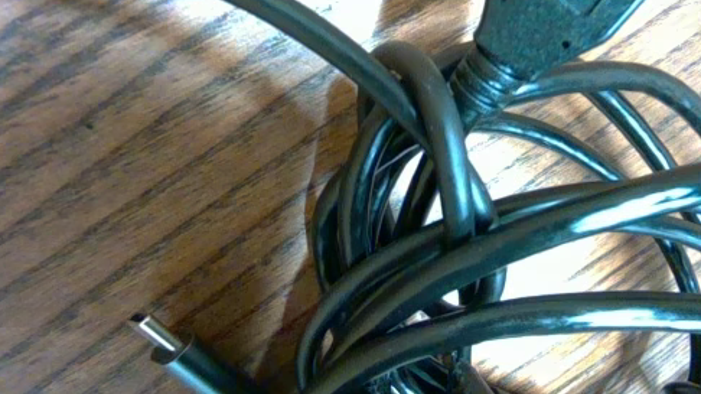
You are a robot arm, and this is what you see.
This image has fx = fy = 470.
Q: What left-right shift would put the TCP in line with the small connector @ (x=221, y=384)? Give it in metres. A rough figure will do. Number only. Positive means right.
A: -0.04
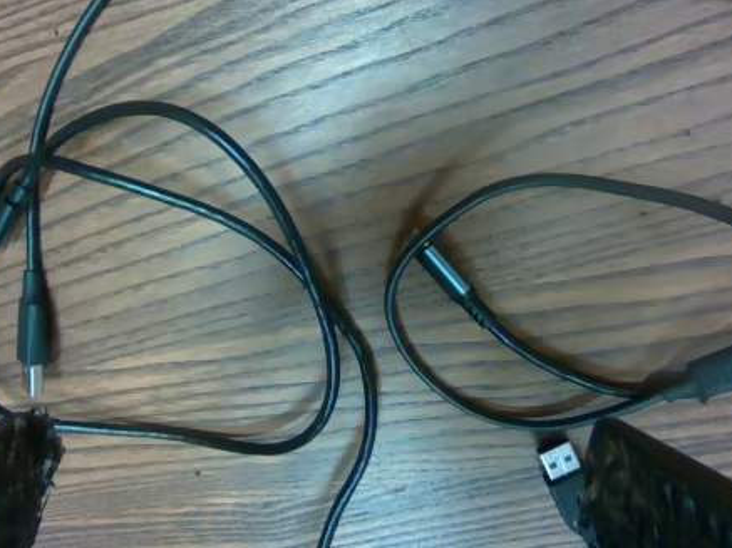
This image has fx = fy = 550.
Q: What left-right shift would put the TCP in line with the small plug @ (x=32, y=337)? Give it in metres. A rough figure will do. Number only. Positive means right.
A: -0.11
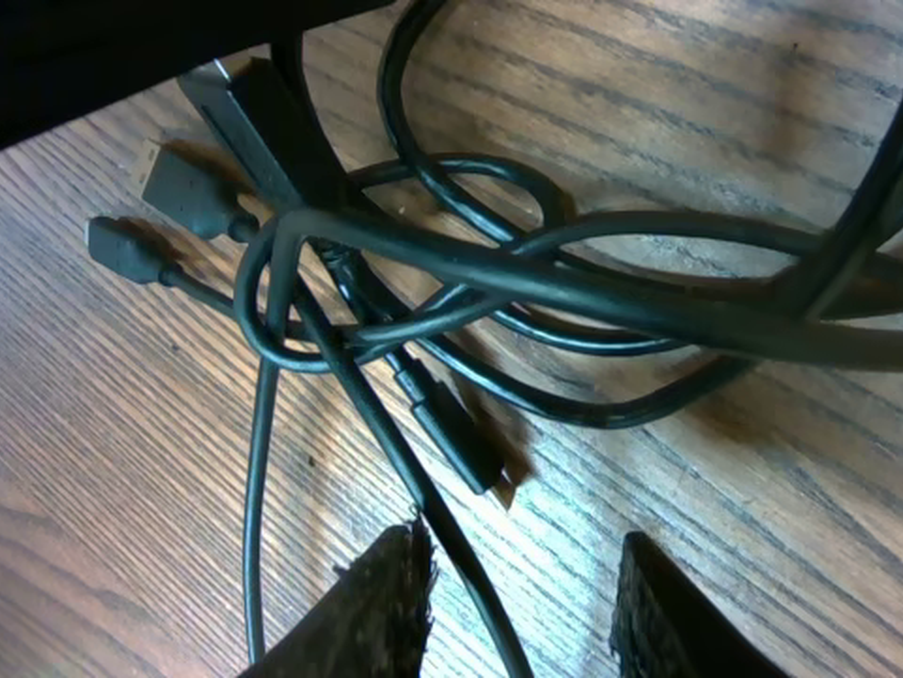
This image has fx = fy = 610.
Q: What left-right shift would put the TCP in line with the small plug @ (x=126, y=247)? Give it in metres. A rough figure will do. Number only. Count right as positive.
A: -0.10
